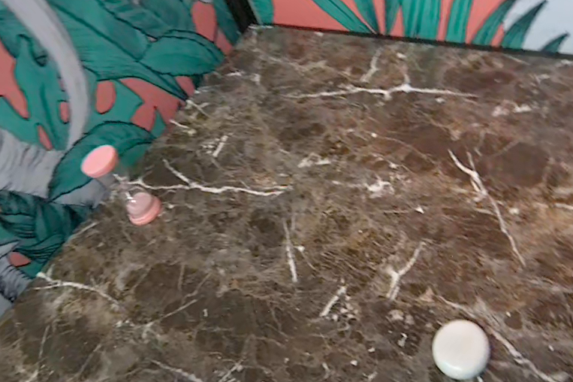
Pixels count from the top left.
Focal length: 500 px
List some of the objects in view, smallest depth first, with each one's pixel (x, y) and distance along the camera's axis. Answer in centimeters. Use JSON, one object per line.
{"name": "white round object", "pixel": [461, 349], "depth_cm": 44.2}
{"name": "pink round object", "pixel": [101, 161], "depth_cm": 61.6}
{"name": "pink round object", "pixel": [143, 207], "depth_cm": 67.8}

